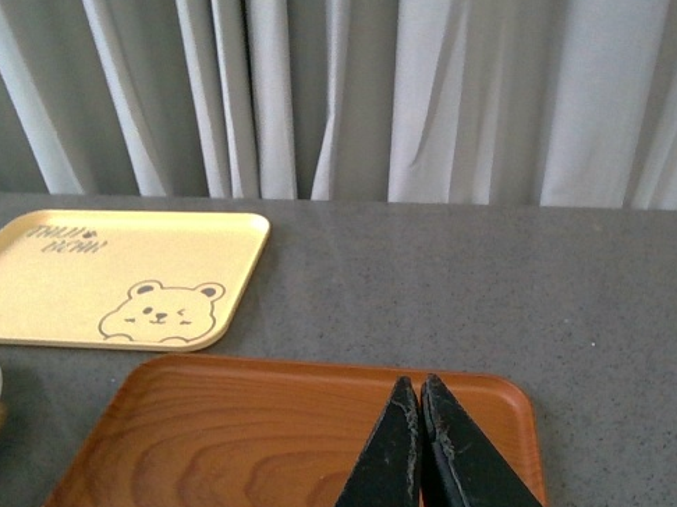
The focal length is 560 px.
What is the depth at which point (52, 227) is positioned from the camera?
663 millimetres

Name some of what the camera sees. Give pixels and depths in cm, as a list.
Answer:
- wooden tray [236, 471]: 36.5 cm

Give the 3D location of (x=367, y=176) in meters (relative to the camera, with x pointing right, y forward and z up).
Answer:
(0.036, 0.685, 0.095)

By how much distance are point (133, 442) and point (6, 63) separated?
1.615 ft

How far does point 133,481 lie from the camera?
0.36 metres

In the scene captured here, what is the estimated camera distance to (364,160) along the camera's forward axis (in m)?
0.67

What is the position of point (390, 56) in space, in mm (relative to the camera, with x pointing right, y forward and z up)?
(57, 604, 214)

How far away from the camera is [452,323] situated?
482 millimetres

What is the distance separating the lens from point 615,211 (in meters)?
0.64

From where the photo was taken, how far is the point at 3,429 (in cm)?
41.2

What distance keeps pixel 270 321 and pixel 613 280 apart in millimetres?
331

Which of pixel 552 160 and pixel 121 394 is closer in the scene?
pixel 121 394

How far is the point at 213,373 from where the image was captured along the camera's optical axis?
0.44 metres

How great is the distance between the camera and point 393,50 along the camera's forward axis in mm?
600

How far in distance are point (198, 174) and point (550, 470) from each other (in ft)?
1.80

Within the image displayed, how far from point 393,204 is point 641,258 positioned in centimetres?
28.3

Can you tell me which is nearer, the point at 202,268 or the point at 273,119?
the point at 202,268
